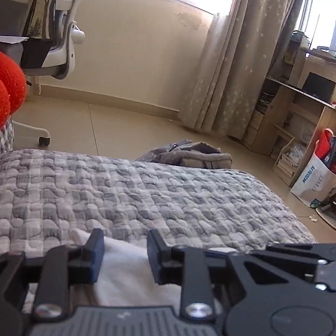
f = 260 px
1. Given the office chair seen at (58,23) and the grey checked quilt seen at (126,188), return the one farther from the camera. Return JSON.
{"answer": "office chair"}
2. Quick one: the surface at (247,132) or the surface at (151,135), which is farther out from the camera? Return JSON.
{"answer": "surface at (247,132)"}
3. Estimate how far the grey checked quilt seen at (126,188) lies from the office chair seen at (58,23) in the physical scene. Measure in m. Roughly is fine. Return JSON.
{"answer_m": 0.8}
4. What's the distance from my viewpoint to the surface at (207,9)? Measure in m. Roughly is fine. Return JSON.
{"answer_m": 2.0}
5. camera to the surface at (122,93) distance pls
Measure in m. Roughly is fine. Return JSON.
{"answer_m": 2.1}
6. What's the spatial distance between the surface at (122,93) and the surface at (135,114)? Measure in m. Roughly is fine. Return JSON.
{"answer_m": 0.2}
7. How far does the surface at (135,114) lie from the point of view of this shot? Measure in m. Roughly is fine. Return JSON.
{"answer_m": 2.1}
